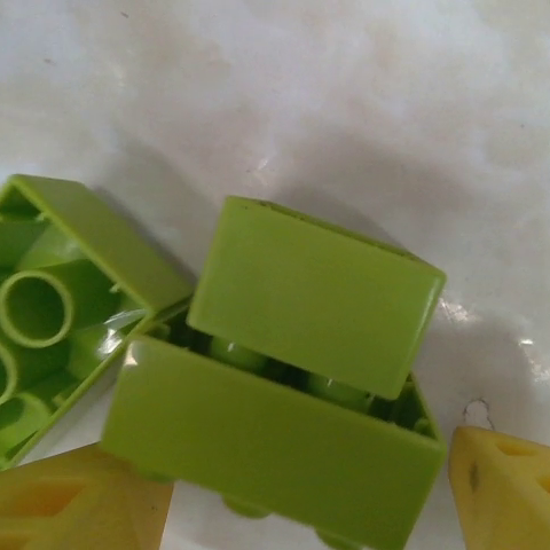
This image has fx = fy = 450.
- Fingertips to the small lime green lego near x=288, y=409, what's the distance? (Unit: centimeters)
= 3.4
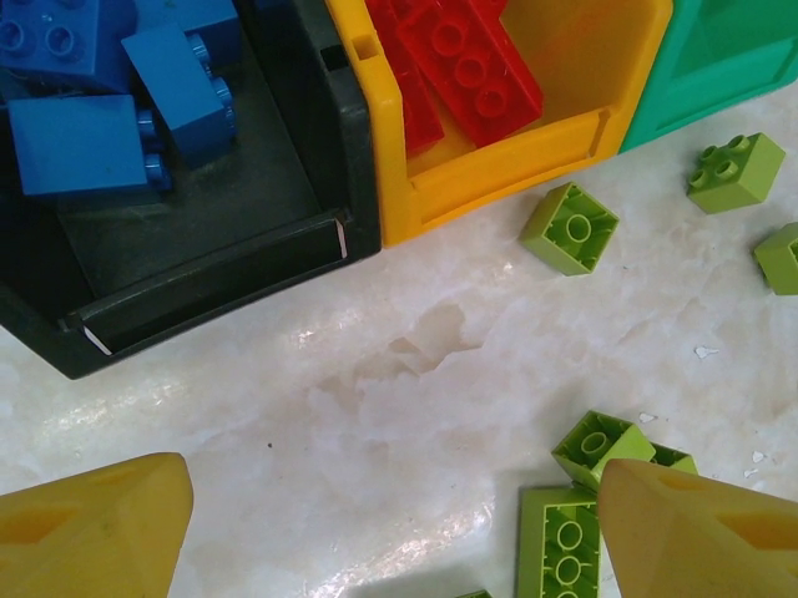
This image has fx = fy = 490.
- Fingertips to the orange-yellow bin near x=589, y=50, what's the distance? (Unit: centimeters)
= 19.6
